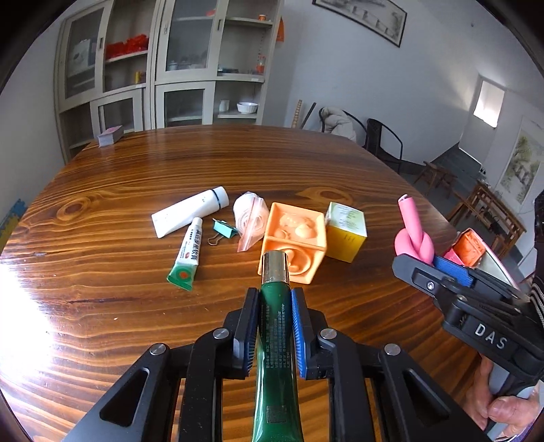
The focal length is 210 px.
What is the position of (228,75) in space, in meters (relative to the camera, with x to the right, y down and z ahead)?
(-0.325, -1.143, 1.101)

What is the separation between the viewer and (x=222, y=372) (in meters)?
0.062

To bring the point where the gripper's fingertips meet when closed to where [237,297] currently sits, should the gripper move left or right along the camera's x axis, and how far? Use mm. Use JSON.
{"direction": "left", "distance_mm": 34}

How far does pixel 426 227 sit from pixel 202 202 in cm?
40.9

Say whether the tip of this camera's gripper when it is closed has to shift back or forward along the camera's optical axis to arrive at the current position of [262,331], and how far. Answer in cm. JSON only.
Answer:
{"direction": "back", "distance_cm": 3.5}

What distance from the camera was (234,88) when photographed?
138.7 centimetres

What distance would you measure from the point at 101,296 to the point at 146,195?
6.90 inches

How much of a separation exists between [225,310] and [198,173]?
0.255 meters

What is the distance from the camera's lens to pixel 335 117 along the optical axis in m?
1.607

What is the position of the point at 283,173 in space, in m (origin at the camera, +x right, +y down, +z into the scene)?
(0.014, -0.123, 0.375)

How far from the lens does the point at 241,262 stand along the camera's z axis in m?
0.214

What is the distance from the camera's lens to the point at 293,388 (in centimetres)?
7.5

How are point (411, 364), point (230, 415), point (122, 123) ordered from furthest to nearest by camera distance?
point (122, 123) > point (230, 415) > point (411, 364)

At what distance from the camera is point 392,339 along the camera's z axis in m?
0.170

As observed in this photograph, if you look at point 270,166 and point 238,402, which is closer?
point 238,402

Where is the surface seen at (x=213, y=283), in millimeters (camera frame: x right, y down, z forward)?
(-59, 41, 190)

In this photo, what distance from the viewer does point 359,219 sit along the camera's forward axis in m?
0.228

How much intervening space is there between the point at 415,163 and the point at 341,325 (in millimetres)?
3691

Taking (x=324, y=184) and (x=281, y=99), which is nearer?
(x=324, y=184)

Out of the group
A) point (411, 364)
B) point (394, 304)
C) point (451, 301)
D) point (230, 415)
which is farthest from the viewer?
point (394, 304)

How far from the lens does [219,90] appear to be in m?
1.335

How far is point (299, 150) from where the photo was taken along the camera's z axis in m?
0.493

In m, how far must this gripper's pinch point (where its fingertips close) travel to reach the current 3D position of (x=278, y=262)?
0.021

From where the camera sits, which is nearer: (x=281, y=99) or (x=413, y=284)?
(x=413, y=284)

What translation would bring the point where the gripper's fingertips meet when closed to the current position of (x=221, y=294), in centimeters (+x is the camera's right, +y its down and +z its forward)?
(-4.9, 1.5, 5.3)

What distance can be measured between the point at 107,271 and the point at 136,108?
148.5 centimetres

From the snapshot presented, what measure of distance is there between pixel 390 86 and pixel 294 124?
1.422m
